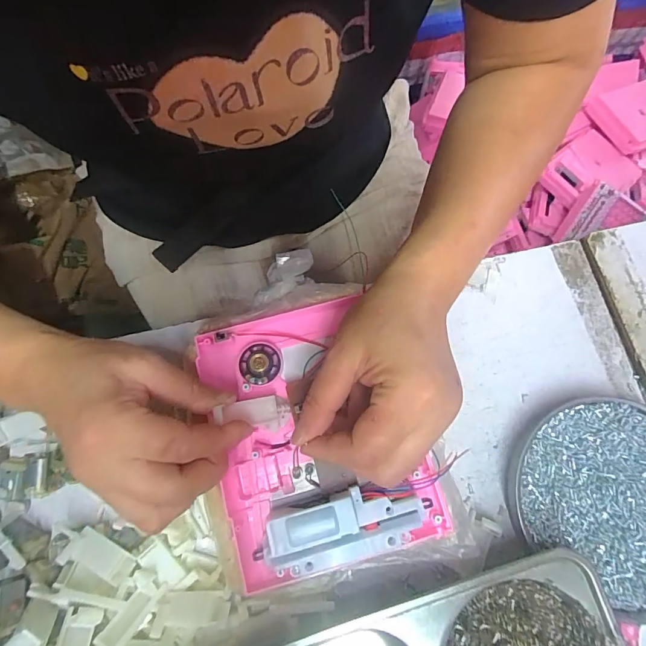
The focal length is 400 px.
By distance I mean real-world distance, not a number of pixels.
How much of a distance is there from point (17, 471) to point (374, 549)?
247 mm

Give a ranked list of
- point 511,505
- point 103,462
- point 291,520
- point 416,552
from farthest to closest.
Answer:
point 511,505 > point 416,552 > point 291,520 > point 103,462

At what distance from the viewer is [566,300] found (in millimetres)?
328

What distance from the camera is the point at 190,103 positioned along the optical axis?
0.199 metres

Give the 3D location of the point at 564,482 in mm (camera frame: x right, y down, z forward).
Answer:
(169, 112, 277)

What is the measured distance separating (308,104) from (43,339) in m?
0.209

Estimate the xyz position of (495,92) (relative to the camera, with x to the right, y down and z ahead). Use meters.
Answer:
(0.119, -0.159, 0.273)

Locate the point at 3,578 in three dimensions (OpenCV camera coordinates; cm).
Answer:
(-20.0, 16.0, 24.8)

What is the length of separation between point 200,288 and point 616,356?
365 millimetres

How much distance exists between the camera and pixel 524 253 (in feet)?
1.105

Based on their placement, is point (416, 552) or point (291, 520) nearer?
point (291, 520)

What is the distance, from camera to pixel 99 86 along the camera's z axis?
179mm

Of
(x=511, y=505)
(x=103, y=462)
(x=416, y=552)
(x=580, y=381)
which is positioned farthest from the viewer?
(x=580, y=381)

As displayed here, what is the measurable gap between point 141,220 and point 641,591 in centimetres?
47.8

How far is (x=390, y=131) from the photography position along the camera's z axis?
435mm

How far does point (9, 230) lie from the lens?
76.1 cm

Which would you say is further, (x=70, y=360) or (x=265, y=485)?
(x=265, y=485)

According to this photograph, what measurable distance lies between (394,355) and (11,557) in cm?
27.4

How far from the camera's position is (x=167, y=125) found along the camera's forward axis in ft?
0.691

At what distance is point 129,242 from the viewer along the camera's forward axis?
407 millimetres

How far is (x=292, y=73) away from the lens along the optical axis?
20.9 cm

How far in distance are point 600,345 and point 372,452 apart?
23.8 cm
